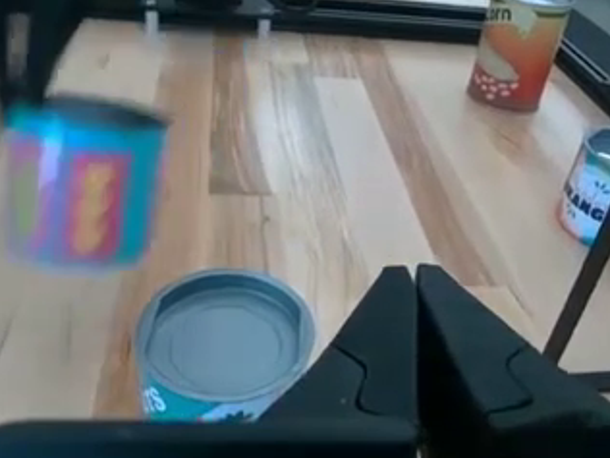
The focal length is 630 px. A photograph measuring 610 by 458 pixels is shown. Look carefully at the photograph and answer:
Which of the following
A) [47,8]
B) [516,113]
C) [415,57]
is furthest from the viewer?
[415,57]

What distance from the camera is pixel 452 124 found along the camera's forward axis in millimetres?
494

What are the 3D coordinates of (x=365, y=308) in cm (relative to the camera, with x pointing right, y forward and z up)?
(0.8, 8.7, -1.1)

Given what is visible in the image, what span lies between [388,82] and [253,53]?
0.126 m

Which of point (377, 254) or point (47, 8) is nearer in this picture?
point (47, 8)

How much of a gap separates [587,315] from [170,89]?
0.343 m

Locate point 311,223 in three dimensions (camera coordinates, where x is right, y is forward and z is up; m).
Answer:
(0.005, 0.377, 0.004)

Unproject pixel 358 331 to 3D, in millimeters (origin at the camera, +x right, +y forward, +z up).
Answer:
(7, 79, -13)

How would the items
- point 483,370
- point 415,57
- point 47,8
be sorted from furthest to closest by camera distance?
point 415,57 → point 47,8 → point 483,370

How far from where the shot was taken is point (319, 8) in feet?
2.102

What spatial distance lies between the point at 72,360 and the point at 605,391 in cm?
24.4

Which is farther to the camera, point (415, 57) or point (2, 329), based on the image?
point (415, 57)

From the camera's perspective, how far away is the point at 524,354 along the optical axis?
7.2 cm

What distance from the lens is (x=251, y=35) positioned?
0.600 meters

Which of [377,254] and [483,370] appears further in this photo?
[377,254]

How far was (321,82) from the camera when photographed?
1.747 ft

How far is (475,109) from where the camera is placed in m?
0.520

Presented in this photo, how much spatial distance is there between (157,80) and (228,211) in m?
0.183

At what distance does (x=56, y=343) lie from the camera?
289 mm

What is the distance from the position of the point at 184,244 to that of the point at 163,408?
0.474 ft

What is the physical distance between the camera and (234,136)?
44.8cm

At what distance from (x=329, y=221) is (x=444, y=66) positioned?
282 mm

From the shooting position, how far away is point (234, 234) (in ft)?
1.187
